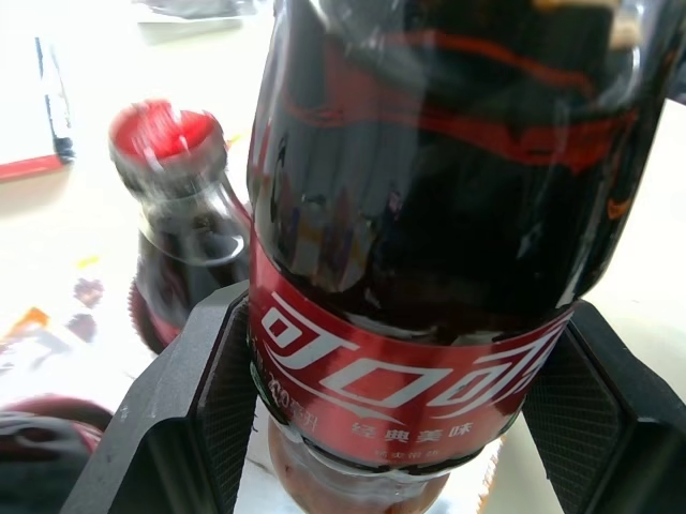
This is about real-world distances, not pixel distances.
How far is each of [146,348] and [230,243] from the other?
62mm

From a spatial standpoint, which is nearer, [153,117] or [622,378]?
[622,378]

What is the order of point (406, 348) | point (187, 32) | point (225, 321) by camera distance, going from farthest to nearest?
point (187, 32), point (225, 321), point (406, 348)

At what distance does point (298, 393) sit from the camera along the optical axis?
0.066 metres

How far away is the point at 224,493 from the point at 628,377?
0.065m

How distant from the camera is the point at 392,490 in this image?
0.082m

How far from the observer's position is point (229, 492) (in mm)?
72

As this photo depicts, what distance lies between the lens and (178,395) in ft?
0.201

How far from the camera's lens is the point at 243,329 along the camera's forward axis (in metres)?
0.079

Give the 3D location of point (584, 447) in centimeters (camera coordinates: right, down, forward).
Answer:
(3.7, 2.9, 6.4)

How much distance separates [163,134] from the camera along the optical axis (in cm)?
10.4

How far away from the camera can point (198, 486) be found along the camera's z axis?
64 millimetres

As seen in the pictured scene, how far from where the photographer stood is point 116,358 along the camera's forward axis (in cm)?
15.6

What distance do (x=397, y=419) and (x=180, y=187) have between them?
7.9 cm

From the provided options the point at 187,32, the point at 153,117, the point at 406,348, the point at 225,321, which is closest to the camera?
the point at 406,348

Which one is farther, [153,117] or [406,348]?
[153,117]

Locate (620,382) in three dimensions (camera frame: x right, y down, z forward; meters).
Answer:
(0.040, 0.018, 0.061)

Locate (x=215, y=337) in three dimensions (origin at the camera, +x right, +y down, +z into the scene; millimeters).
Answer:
(-21, 13, 71)

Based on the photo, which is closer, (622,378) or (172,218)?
(622,378)

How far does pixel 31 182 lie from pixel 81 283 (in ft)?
0.552

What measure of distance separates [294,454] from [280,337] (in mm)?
38

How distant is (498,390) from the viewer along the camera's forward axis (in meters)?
0.061
